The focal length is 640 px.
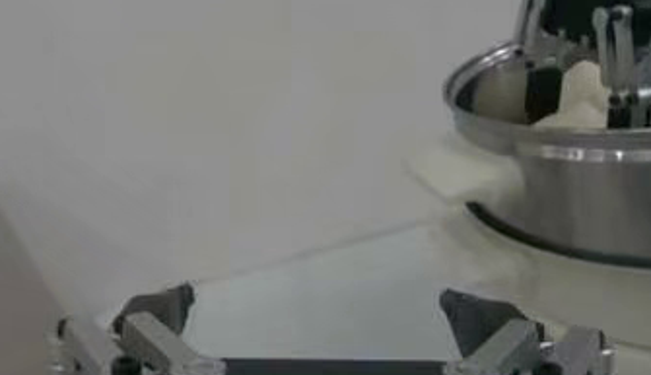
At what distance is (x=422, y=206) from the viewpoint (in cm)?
74.3

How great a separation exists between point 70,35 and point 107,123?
10.1 centimetres

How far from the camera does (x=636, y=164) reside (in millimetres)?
315

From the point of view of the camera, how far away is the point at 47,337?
785 millimetres

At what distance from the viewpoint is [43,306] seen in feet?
2.521

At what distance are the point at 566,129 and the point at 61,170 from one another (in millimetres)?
564

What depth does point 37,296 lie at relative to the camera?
76.3 centimetres

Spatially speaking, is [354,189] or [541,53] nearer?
[541,53]

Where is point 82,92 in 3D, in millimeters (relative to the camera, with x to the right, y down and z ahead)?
(-264, -103, 675)

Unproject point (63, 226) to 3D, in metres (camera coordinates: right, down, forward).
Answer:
(-0.305, 0.045, 0.732)

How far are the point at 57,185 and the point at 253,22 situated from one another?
291mm

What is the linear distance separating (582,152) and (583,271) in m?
0.072

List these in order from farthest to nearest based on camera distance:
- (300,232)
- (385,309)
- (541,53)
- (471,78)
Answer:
(300,232) > (385,309) > (471,78) > (541,53)

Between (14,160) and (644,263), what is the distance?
2.069 feet

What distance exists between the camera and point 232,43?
2.177 ft

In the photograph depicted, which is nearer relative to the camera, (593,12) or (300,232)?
(593,12)

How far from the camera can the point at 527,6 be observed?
0.400 metres

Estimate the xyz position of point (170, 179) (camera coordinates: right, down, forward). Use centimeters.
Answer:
(-17.6, -0.9, 71.7)

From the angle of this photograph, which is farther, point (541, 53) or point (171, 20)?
point (171, 20)

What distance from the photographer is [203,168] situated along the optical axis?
0.713 metres

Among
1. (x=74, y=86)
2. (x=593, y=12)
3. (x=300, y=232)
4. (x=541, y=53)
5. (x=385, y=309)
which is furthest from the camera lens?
(x=300, y=232)

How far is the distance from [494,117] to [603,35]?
14.7 cm

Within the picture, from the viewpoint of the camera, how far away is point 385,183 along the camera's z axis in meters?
0.732
